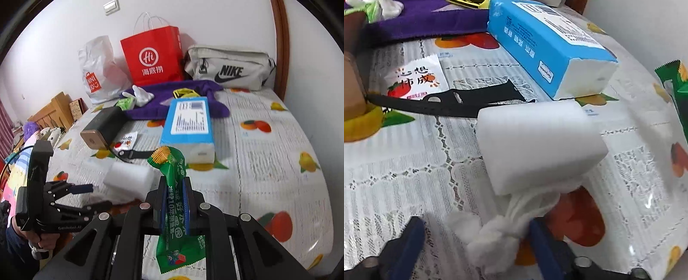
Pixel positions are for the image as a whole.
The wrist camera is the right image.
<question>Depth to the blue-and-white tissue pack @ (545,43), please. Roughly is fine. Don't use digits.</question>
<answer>Nineteen centimetres</answer>
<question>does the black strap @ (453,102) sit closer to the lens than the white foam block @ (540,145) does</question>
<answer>Nope</answer>
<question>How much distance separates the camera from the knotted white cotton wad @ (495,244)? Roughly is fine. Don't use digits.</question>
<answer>Ten centimetres</answer>
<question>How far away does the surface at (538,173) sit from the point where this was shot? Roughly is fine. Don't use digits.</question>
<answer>Twelve centimetres</answer>
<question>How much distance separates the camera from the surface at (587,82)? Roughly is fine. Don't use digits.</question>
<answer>Twenty-one centimetres</answer>
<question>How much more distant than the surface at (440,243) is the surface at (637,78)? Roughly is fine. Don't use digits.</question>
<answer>Twenty-four centimetres</answer>
